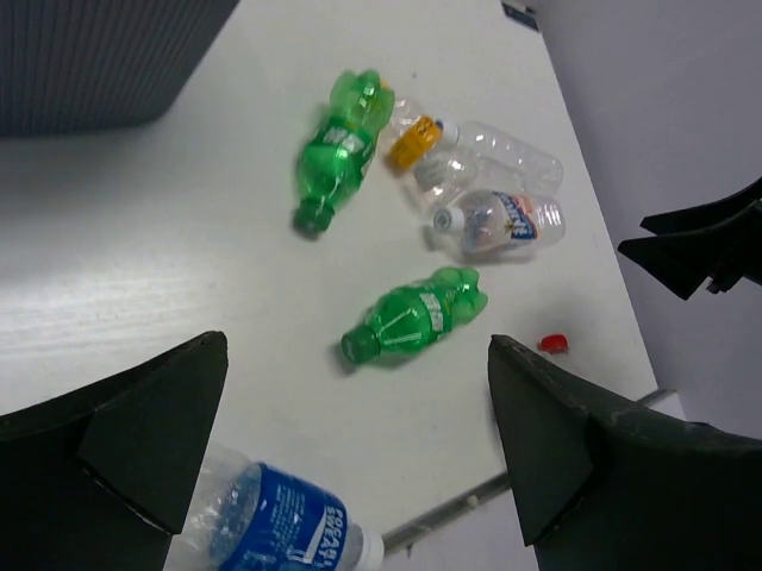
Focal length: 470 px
Query: Do we move right or left to line up with the blue-labelled bottle located at (268, 518)?
Result: Pretty sure it's left.
